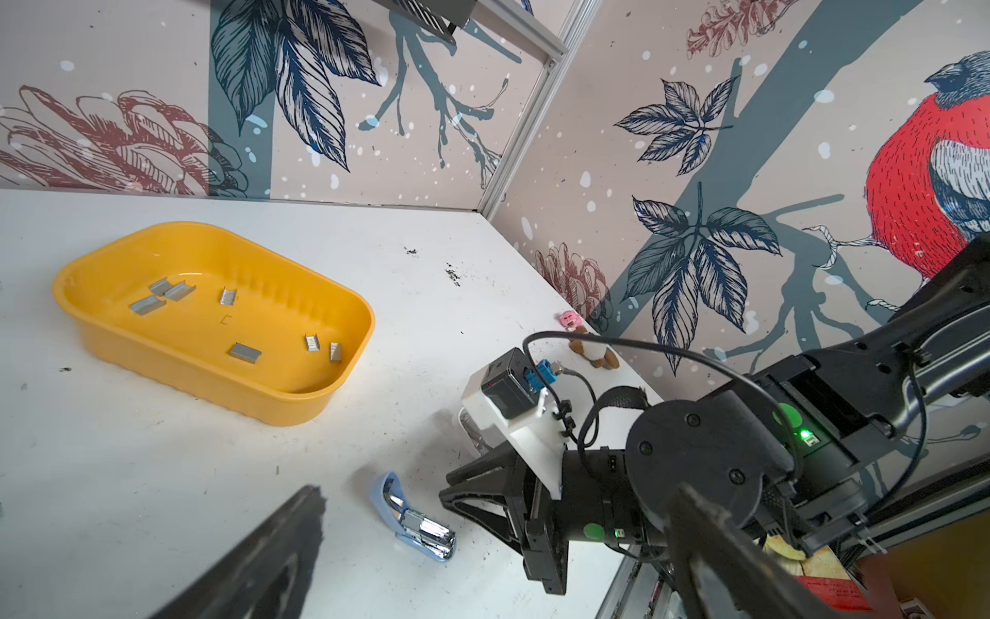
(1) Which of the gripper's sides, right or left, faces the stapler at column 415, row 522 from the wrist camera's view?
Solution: left
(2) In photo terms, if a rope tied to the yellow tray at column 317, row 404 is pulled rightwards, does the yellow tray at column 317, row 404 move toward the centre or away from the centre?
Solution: toward the centre
